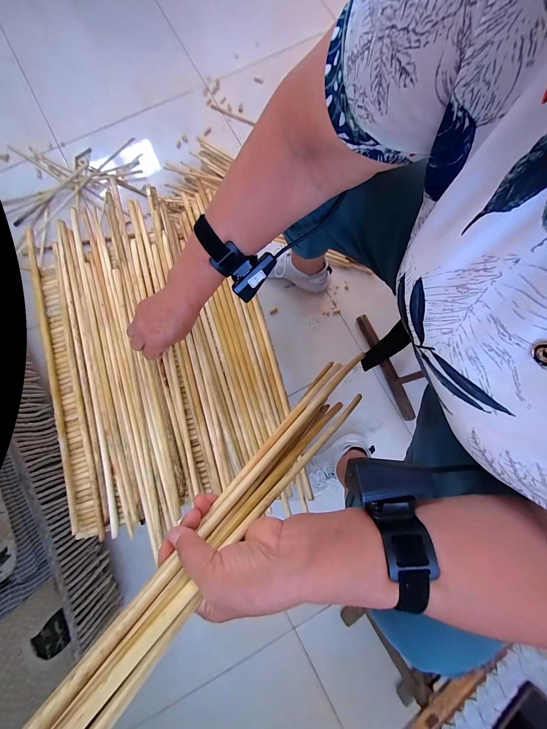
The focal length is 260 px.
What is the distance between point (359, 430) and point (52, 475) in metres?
0.738

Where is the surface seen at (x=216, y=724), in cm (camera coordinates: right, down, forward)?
(-15.9, 99.6, 72.9)

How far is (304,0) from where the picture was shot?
1.008m

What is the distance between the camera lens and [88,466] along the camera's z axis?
1.382 feet

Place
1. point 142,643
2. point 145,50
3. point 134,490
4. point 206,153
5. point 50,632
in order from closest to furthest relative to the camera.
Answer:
point 142,643
point 134,490
point 50,632
point 206,153
point 145,50

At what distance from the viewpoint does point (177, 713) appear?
0.691 metres

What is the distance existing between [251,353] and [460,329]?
0.983 ft

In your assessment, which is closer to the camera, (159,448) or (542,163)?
(542,163)

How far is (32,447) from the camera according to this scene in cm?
58.0

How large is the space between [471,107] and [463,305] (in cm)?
11.0

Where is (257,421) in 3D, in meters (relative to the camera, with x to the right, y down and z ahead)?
(-0.025, 0.091, 0.421)

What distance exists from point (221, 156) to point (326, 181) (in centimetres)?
77.2

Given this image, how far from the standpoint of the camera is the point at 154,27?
1065 mm

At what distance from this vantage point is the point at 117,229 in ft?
1.514

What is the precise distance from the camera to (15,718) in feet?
1.237

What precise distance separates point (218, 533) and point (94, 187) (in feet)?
3.375

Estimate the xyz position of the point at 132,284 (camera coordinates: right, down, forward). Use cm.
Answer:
(-24.1, -13.7, 45.0)

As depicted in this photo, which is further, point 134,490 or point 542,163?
point 134,490

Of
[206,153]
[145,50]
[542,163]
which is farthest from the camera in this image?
[145,50]

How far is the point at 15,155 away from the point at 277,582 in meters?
1.314

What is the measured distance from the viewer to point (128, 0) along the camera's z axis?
103.2cm

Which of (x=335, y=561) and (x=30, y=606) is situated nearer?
(x=335, y=561)

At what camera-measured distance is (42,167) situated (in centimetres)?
81.5
